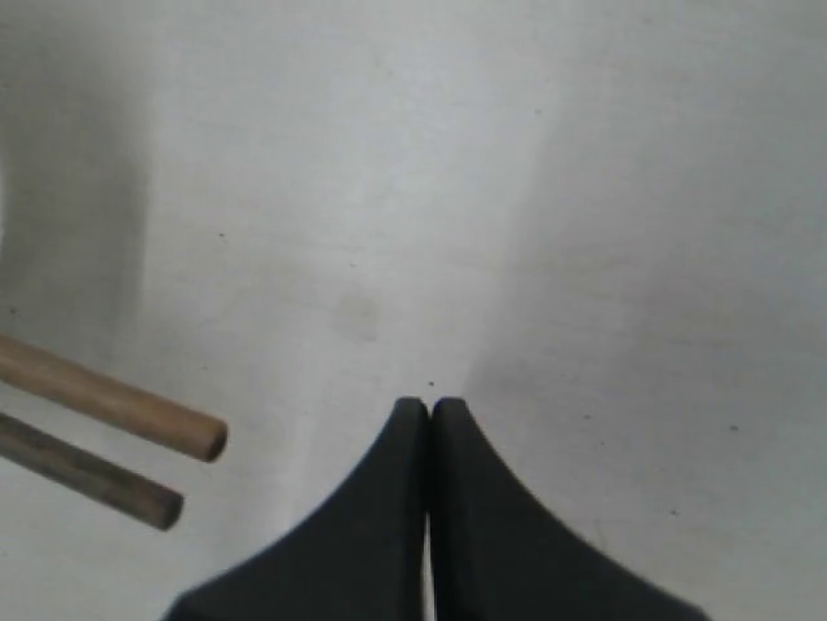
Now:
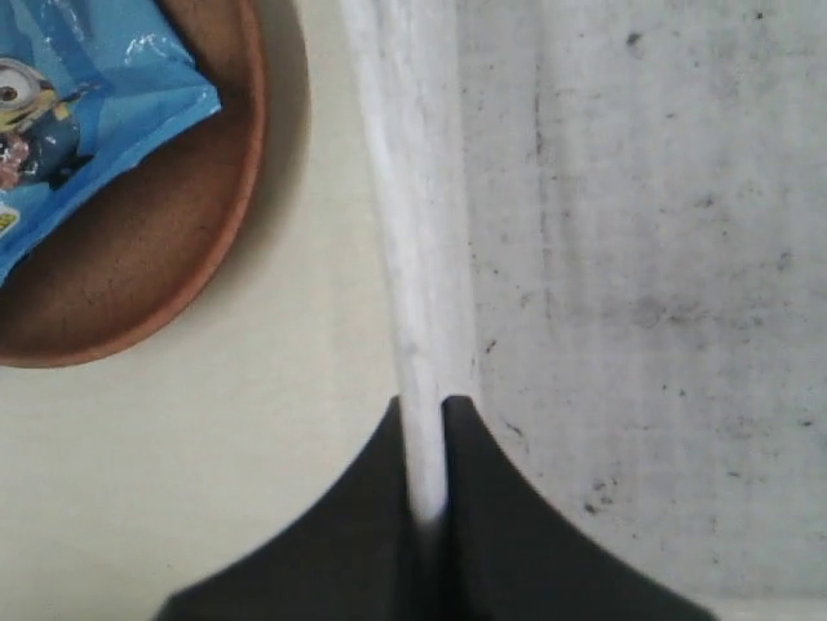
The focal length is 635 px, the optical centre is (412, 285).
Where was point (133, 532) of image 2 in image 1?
out of view
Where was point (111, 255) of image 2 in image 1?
out of view
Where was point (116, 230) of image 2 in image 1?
out of view
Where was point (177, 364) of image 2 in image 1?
out of view
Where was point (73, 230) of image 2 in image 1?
out of view
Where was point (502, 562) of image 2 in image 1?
on the gripper
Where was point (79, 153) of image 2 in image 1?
out of view
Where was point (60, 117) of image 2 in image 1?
out of view
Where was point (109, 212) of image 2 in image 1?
out of view
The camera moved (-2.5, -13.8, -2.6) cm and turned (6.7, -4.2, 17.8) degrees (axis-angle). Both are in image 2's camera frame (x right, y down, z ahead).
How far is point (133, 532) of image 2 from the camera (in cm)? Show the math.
Same point in image 1: out of view, so can't triangulate
Estimated depth ≈ 19.8 cm
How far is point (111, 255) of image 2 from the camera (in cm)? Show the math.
Same point in image 1: out of view, so can't triangulate
Estimated depth ≈ 17.6 cm
